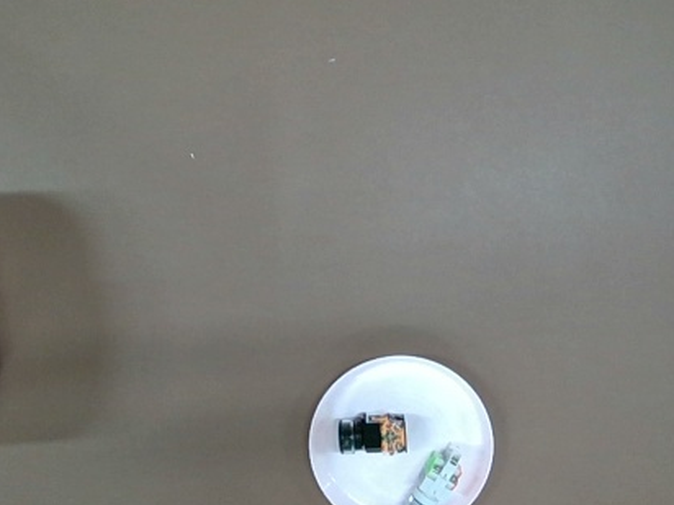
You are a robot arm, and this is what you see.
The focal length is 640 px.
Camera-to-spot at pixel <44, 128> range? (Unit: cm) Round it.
The depth is 67 cm.
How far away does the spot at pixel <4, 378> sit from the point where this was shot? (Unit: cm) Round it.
The depth is 68 cm.
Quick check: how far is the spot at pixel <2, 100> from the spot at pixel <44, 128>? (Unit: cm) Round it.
That's roughly 5 cm.
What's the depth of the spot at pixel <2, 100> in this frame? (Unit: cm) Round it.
The spot at pixel <2, 100> sits about 68 cm away.
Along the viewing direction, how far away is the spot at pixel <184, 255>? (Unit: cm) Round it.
Somewhere near 66 cm.
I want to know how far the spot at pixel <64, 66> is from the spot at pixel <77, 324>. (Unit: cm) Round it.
About 26 cm apart.
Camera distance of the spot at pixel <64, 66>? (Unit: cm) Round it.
The camera is 67 cm from the spot at pixel <64, 66>.
